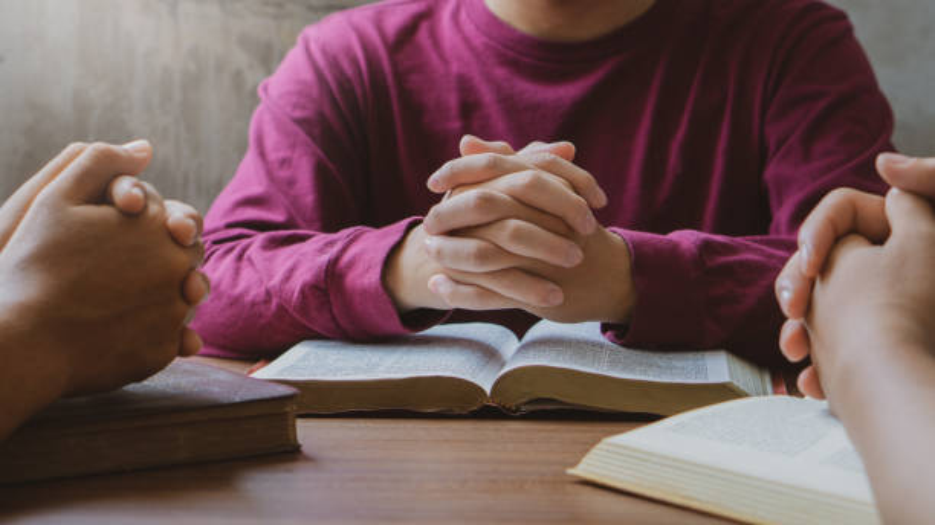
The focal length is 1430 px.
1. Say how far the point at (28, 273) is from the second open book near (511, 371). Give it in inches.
10.5 inches.
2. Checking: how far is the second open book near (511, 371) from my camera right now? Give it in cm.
80.1 centimetres.
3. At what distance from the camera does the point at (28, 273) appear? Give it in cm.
70.4 centimetres.
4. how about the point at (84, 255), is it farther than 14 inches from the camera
Yes.
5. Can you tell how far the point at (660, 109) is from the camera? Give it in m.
1.129 metres.
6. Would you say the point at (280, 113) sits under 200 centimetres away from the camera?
Yes.
